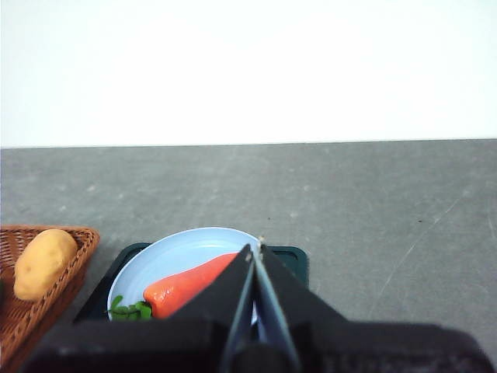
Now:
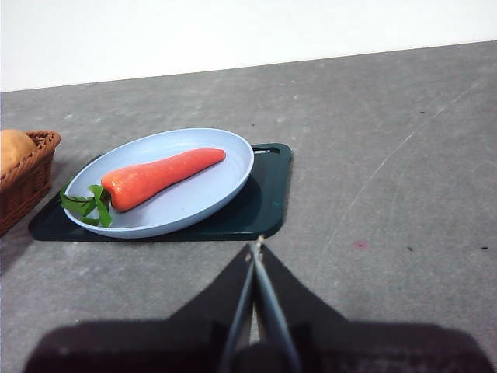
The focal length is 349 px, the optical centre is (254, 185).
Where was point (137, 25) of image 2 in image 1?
[158, 102]
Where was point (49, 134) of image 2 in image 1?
[89, 233]
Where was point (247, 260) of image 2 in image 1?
on the gripper
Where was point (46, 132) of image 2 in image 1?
[85, 230]
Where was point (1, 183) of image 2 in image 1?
[54, 294]
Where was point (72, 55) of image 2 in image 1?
[93, 122]
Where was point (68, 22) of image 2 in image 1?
[92, 94]
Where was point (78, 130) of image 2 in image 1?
[102, 208]
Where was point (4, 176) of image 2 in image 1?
[55, 285]
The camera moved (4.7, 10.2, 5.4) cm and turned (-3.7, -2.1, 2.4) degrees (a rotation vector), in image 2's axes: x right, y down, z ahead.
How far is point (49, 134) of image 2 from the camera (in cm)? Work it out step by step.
In image 1: (89, 233)
Lens distortion: small
Corrected for the turn = (89, 233) rotated by (3.7, 2.1, -2.4) degrees = (107, 216)
Parallax in y = 216 - 134 = 82 px
Pixels from centre = 216 - 185 = 31 px
Depth = (focal length * move down - pixels from centre * move ahead) / parallax = (349 * 10.2 - 31 * 5.4) / 82 = (3559.8 - 167.4) / 82 = 3392.4 / 82 = 41.4 cm
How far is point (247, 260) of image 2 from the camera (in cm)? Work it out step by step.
In image 1: it moves with the camera, so can't triangulate
Depth by eye ~ 11.1 cm
